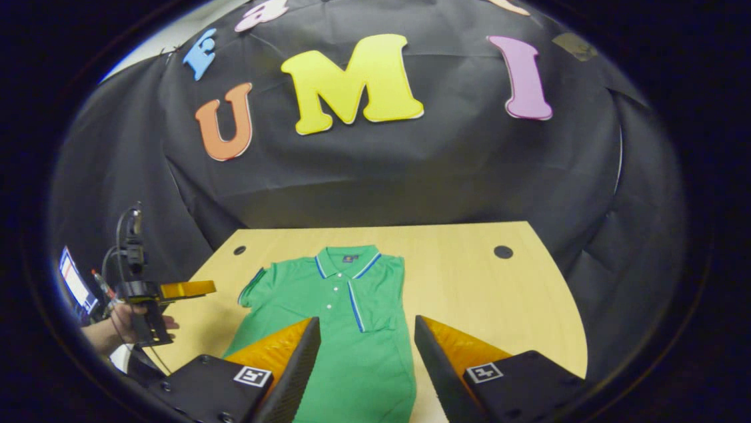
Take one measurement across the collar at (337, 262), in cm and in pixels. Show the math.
True size ≈ 16.2 cm
Edges: (316, 264), (376, 261)
Apparent size = √((376 - 316)² + (264 - 261)²) = 60 px
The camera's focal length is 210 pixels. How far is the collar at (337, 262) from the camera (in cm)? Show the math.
Distance from the camera = focal length · true size / apparent size = 210 · 16.2 / 60 = 56.7 cm
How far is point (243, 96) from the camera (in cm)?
47.3
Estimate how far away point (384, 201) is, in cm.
61.2
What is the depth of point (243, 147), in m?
0.586
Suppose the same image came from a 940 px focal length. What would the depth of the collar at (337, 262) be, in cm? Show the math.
Distance from the camera = focal length · true size / apparent size = 940 · 16.2 / 60 = 253.8 cm
